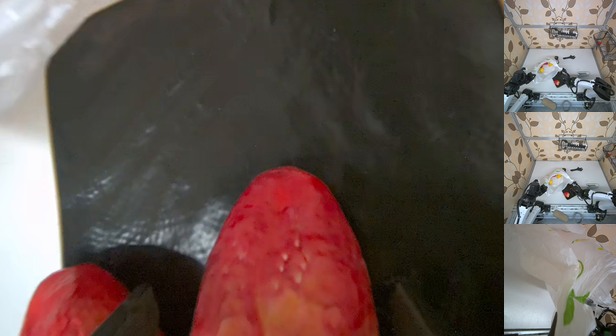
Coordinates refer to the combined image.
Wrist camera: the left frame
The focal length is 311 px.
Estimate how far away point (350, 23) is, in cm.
12.5
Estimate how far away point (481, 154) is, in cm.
10.4
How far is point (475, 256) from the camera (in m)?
0.102
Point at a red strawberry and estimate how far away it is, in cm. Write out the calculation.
Position in the image: (281, 276)
Opposite edges: (200, 287), (371, 287)
Size in the image = 371 - 200 = 171 px
Real size: about 5.0 cm
Depth = focal length * real size / size in the image = 311 * 5.0 / 171 = 9.1 cm
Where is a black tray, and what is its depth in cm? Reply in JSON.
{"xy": [348, 47], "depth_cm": 12.4}
